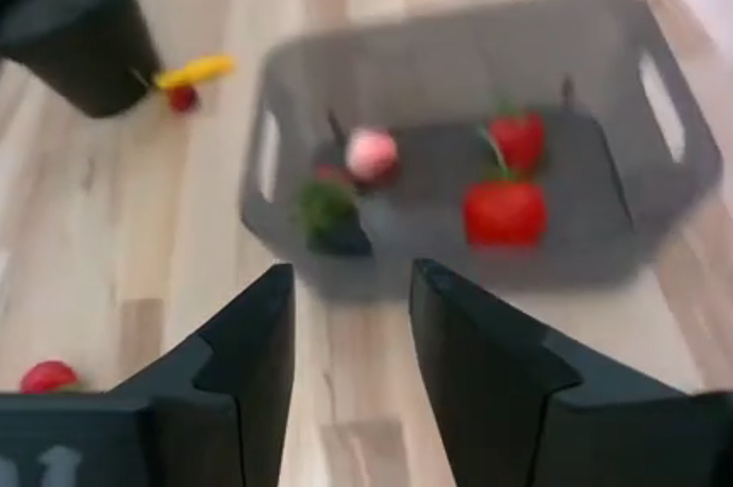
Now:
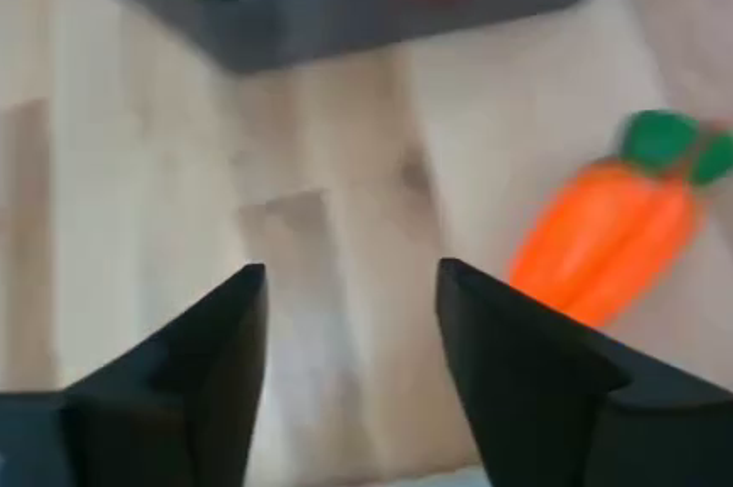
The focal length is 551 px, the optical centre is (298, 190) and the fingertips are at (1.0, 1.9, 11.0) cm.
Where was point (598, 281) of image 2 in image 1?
out of view
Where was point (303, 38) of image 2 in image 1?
[391, 286]
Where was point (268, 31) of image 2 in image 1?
[364, 279]
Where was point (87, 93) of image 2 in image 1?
[198, 299]
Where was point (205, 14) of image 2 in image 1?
[311, 259]
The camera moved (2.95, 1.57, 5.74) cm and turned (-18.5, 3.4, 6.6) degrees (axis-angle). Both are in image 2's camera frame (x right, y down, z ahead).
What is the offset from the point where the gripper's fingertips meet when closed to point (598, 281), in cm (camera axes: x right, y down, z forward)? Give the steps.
Same point in image 1: out of view, so can't triangulate
Depth ≈ 16.8 cm
Right of the camera = (x − centre x) × depth ÷ focal length = (598 − 298) × 16.8 ÷ 551 = 9.1 cm
Down from the camera = (y − centre y) × depth ÷ focal length = (281 − 190) × 16.8 ÷ 551 = 2.8 cm
From the fingertips = (right, down, depth) − fingertips = (9.1, 2.8, 16.8) − (1.0, 1.9, 11.0) = (8.1, 0.9, 5.8) cm
Is that point where the fingertips would close? no
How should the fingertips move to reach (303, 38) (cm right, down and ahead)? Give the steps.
Same point in image 1: (391, 286)
Lens distortion: small
Corrected for the turn = (391, 286) rotated by (18.5, -3.4, -6.6) degrees = (357, 97)
Disparity in y = 97 − 38 = 59 px
Pixels from centre = 97 − 190 = -93 px
Depth = (focal length × move down − pixels from centre × move ahead) ÷ disparity = (551 × 1.57 − (-93) × 5.74) ÷ 59 = (865.07 − (-533.82)) ÷ 59 = 1398.89 ÷ 59 = 23.7 cm
Right of the camera = (x − centre x) × depth ÷ focal length = (303 − 298) × 23.7 ÷ 551 = 0.2 cm
Down from the camera = (y − centre y) × depth ÷ focal length = (38 − 190) × 23.7 ÷ 551 = -6.5 cm
From the fingertips = (right, down, depth) − fingertips = (0.2, -6.5, 23.7) − (1.0, 1.9, 11.0) = (-0.8, -8.4, 12.7) cm
Is that point where the fingertips would close? no
